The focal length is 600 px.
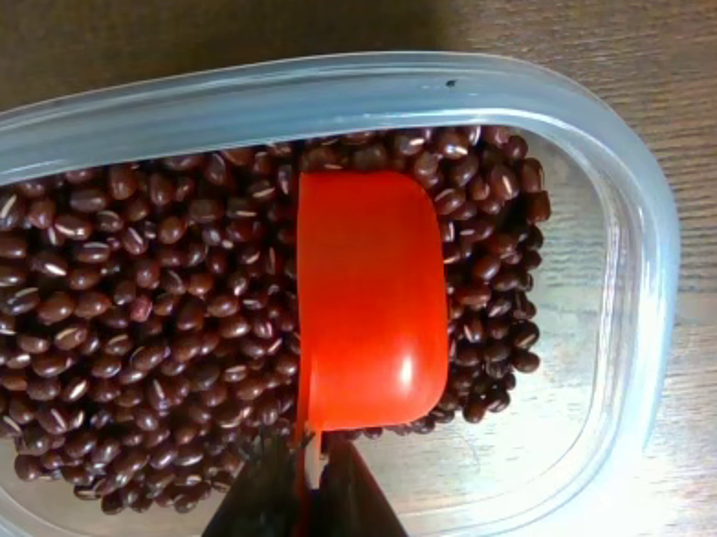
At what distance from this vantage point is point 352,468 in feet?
0.266

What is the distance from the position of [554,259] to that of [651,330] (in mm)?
75

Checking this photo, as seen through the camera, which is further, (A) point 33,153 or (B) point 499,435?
(B) point 499,435

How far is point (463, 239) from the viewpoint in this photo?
13.4 cm

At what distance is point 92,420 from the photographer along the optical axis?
13.6 centimetres

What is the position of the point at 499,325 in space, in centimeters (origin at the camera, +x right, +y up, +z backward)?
(3.4, -1.4, -15.0)

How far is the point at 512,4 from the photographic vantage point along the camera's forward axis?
160mm

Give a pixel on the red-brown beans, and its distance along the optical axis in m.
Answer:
(136,325), 0.132 m

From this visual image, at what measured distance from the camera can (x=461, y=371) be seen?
16.1 centimetres

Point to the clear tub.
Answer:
[640,233]

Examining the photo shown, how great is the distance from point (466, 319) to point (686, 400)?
0.128 metres

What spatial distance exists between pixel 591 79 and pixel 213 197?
0.373ft

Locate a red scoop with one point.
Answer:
(367,297)

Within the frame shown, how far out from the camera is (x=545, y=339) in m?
0.211

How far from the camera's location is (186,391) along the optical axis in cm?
14.1

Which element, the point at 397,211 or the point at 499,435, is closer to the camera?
the point at 397,211

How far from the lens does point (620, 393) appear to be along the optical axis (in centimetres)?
13.2

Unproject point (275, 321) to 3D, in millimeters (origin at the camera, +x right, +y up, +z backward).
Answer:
(-19, -12, -137)

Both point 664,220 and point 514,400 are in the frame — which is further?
point 514,400

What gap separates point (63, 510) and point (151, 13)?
0.131 m
